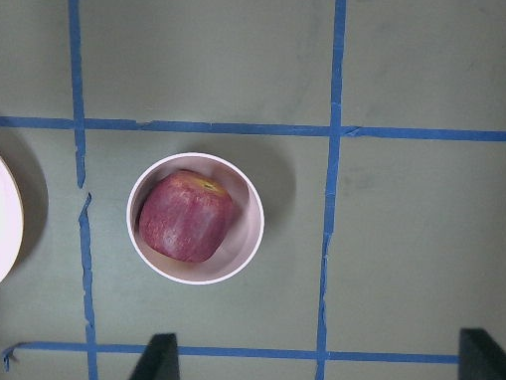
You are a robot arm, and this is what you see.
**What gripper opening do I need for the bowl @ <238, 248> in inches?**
4.7 inches

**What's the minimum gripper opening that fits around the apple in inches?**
3.0 inches

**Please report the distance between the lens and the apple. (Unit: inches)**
15.6 inches

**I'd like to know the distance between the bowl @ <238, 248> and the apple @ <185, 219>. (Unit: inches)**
2.7 inches

